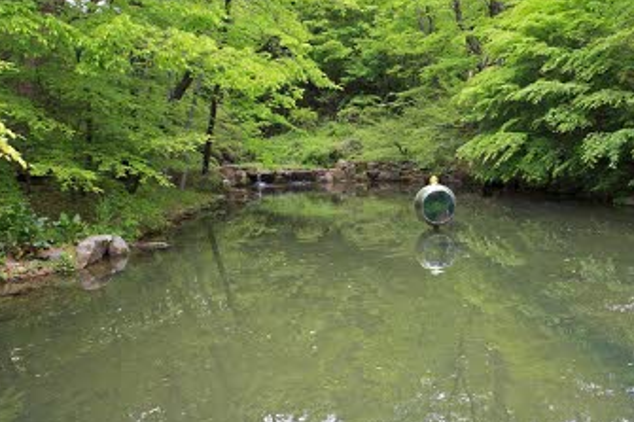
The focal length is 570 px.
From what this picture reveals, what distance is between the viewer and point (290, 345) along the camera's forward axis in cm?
527

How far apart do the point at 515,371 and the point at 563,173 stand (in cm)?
1093

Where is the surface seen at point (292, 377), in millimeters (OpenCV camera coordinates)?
(-176, 1323, 4548)

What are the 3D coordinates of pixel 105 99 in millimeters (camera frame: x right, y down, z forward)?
(-3392, -1820, 10220)

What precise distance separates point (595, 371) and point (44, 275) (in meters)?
7.04

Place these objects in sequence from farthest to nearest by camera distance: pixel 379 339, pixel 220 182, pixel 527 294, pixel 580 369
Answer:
pixel 220 182, pixel 527 294, pixel 379 339, pixel 580 369

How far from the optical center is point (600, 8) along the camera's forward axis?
42.3ft

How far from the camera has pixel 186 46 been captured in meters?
9.04

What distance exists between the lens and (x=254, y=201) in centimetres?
1749

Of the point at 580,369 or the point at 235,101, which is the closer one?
the point at 580,369

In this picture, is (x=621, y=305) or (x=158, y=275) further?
(x=158, y=275)

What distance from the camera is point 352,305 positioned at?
6.33 m

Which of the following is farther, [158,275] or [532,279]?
[158,275]

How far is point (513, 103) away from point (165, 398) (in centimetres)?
1266

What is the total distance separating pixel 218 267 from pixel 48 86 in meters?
4.07

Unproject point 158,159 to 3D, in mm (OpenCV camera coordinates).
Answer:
(-3345, -1088, 13221)

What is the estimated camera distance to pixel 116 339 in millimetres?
5780

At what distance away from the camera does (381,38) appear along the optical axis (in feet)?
78.8

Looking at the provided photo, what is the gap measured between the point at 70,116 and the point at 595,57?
10567mm

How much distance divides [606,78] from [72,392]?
12.2m

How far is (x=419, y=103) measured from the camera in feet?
66.6

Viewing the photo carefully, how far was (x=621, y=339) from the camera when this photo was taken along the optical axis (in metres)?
4.64

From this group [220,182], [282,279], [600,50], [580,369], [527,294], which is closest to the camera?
[580,369]
